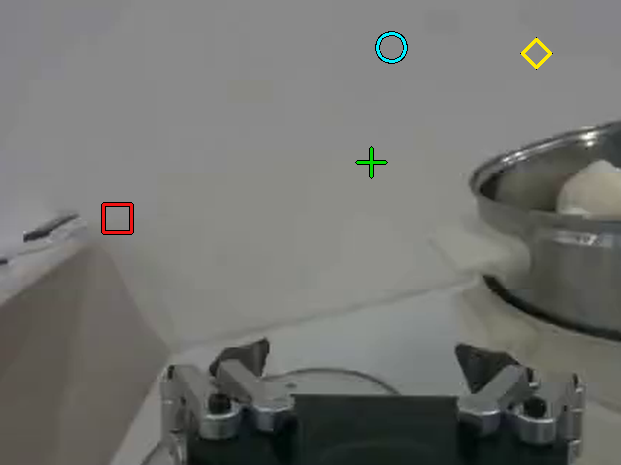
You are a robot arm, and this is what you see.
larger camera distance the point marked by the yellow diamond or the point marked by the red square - the point marked by the red square
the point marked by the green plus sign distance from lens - 656 millimeters
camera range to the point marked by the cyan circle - 609 millimeters
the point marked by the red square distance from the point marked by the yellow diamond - 608 millimeters
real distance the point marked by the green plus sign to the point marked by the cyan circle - 150 millimeters
